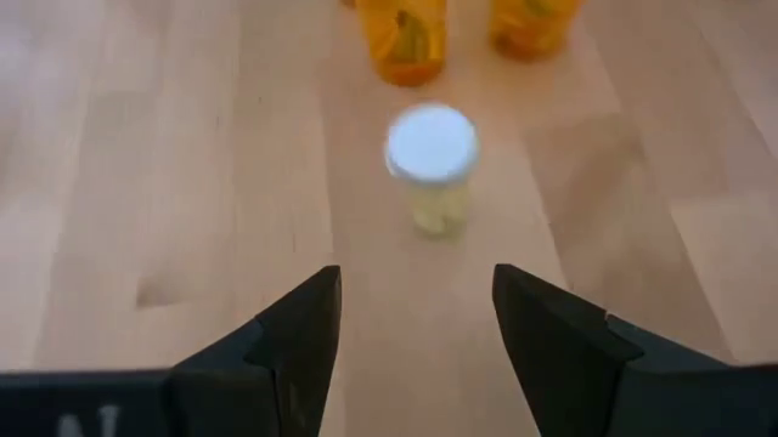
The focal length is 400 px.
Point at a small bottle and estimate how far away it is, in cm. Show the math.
Location: (430, 151)
Edge pixels: (385, 161), (468, 175)
Span in the image = sqrt((468 - 385)**2 + (175 - 161)**2) = 84 px
True span ~ 2.4 cm
Depth = focal length * true span / span in the image = 400 * 2.4 / 84 = 11.4 cm
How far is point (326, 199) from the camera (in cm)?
18.2
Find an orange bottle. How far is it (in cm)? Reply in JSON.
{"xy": [404, 23], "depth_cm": 16.5}
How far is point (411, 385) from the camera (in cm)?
14.7
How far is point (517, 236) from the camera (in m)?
0.16
